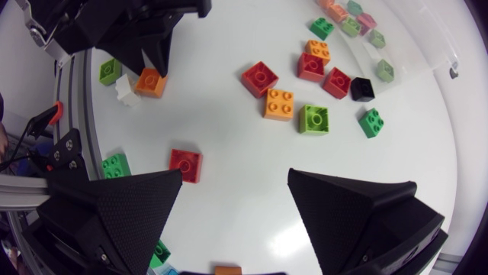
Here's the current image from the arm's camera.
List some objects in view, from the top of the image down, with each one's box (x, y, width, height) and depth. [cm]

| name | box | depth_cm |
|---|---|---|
| green toy brick | [347, 0, 16, 16] | 17.9 |
| orange toy brick | [327, 4, 21, 19] | 22.7 |
| red toy brick | [357, 13, 20, 22] | 17.0 |
| green toy brick | [342, 17, 19, 20] | 21.6 |
| green toy brick | [310, 18, 24, 22] | 22.5 |
| orange toy brick | [305, 40, 26, 26] | 21.2 |
| red toy brick | [297, 53, 28, 29] | 20.3 |
| green toy brick | [99, 59, 22, 27] | 19.9 |
| red toy brick | [241, 62, 37, 37] | 20.8 |
| red toy brick | [323, 67, 28, 32] | 20.0 |
| orange toy brick | [135, 68, 33, 30] | 19.2 |
| white toy brick | [115, 73, 25, 33] | 18.1 |
| orange toy brick | [264, 89, 30, 32] | 19.3 |
| green toy brick | [300, 105, 29, 30] | 19.7 |
| green toy brick | [359, 108, 25, 30] | 19.1 |
| red toy brick | [169, 149, 34, 34] | 17.7 |
| green toy brick | [102, 154, 29, 25] | 17.1 |
| lime green toy brick | [149, 240, 22, 29] | 15.5 |

